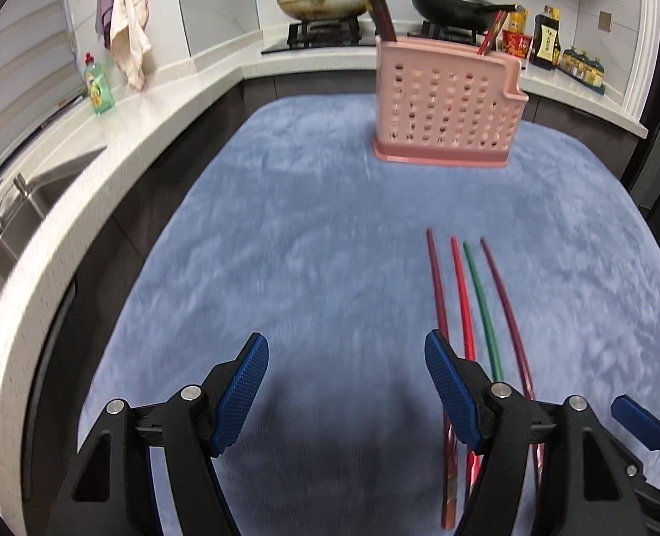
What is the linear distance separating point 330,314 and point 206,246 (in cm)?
14.0

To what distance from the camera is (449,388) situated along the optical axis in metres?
0.086

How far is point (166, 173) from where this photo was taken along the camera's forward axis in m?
0.403

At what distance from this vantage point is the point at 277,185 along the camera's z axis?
0.987 feet

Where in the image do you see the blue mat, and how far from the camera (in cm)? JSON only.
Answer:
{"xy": [321, 260], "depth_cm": 23.5}

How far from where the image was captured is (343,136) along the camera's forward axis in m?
0.362

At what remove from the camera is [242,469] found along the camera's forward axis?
142mm

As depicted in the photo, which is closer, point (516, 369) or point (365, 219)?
point (516, 369)

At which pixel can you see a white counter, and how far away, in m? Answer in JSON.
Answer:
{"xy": [126, 111], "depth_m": 0.480}

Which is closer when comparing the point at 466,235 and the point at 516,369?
the point at 516,369

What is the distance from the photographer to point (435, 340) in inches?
4.20

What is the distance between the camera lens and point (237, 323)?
205 millimetres

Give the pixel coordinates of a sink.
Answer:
[42, 189]

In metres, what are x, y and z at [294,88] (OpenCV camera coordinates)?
(-0.094, -0.450, 0.611)

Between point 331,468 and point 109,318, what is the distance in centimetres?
34.2

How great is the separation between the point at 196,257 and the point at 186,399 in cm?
20.2

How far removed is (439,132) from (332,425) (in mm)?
308

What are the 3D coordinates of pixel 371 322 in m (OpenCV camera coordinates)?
(0.029, 0.039, 0.199)

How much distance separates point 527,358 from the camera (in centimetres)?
16.8

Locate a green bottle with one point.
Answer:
[97,85]

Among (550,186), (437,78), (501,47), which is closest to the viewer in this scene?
(437,78)

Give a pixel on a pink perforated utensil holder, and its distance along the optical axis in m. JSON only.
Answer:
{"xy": [445, 102], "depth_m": 0.248}
